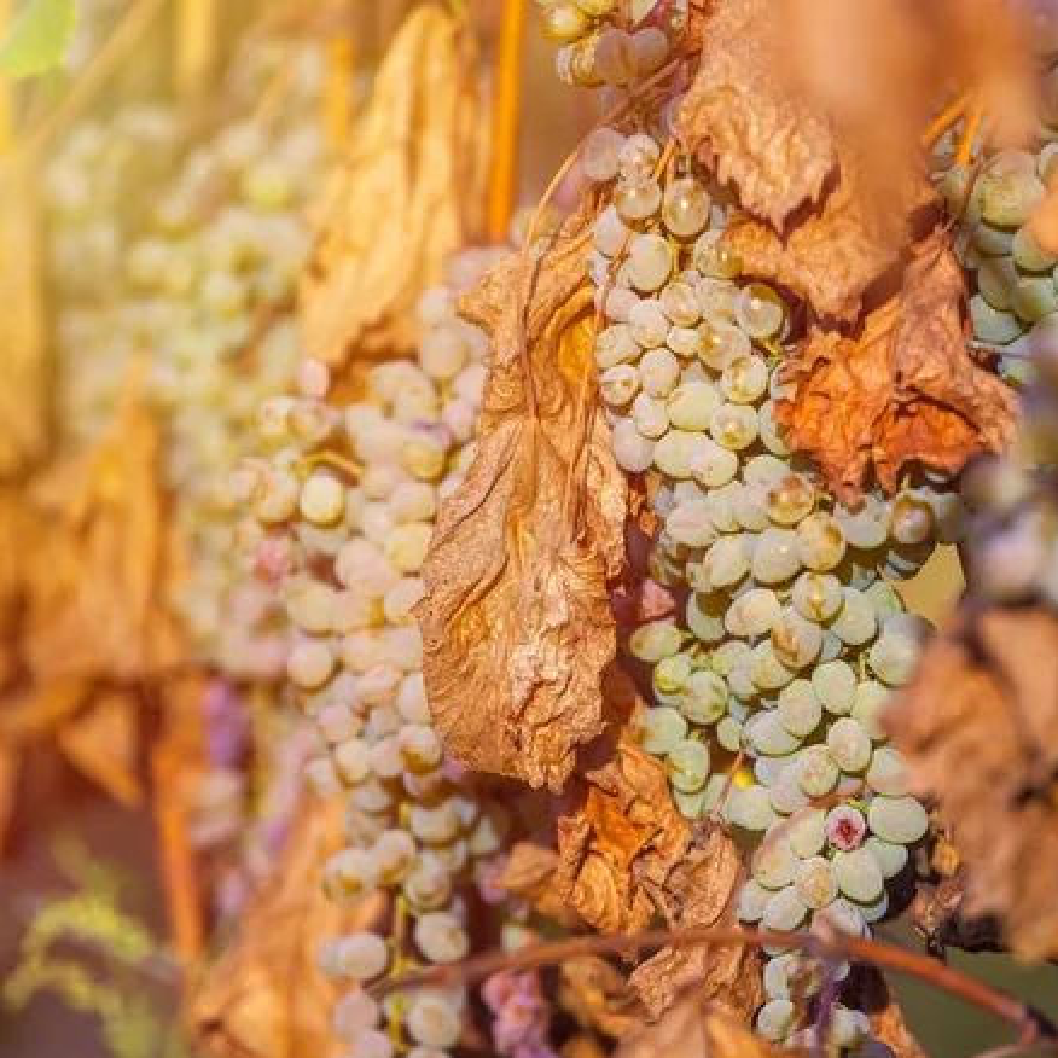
The grape stem at <757, 938> lies at a distance from the grape bunch at <757, 583> of about 11 cm.
The spot at <948, 684> lies at a distance from the curled dry leaf at <527, 535> of about 17 cm.
The spot at <737, 351> lies at a distance from the spot at <708, 257> of about 3 cm.
From the viewpoint of this photo, the grape bunch at <757, 583> is 66 cm away.
